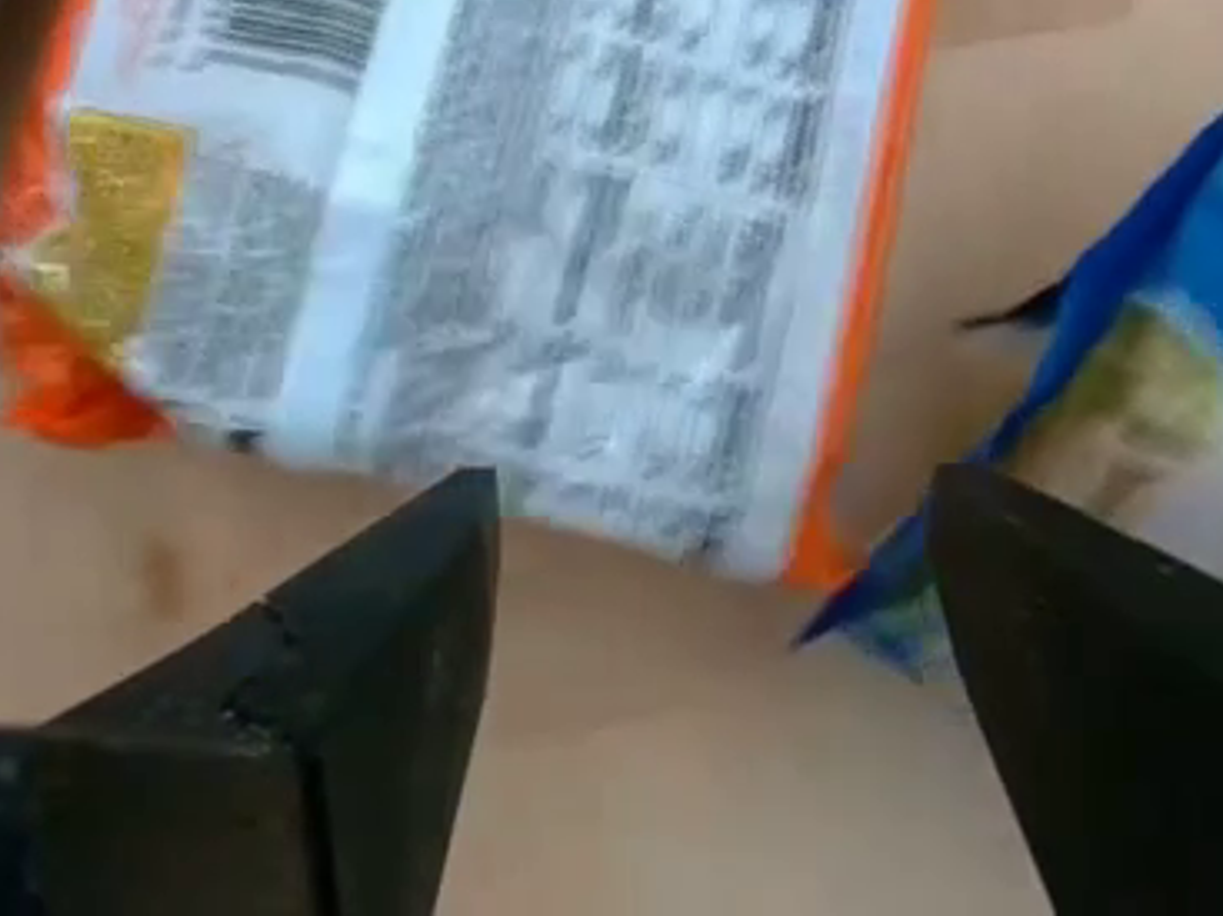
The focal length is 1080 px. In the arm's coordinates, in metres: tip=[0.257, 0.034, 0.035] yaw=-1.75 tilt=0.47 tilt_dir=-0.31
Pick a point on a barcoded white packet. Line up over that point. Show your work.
Barcoded white packet: pixel (504, 118)
Spot straight below the gripper: (693, 498)
Gap right in the picture ≈ -0.022 m
Gap up in the picture ≈ 0.043 m
Picture right, in the arm's axes = (cos(yaw), sin(yaw)) = (cos(-1.75), sin(-1.75)) = (-0.178, -0.984)
Picture up, in the arm's axes = (-sin(yaw), cos(yaw)) = (0.984, -0.178)
Move = gap right × picture right + gap up × picture up = -0.022 × (-0.178, -0.984) + 0.043 × (0.984, -0.178) = (0.046, 0.014) m
Target = tip + move = (0.257, 0.034) + (0.046, 0.014) = (0.303, 0.048) m
Length of the move = √(0.046² + 0.014²) = 0.048 m
Lined up before the move (within 0.02 m)? 0.048 ≥ 0.02, so no
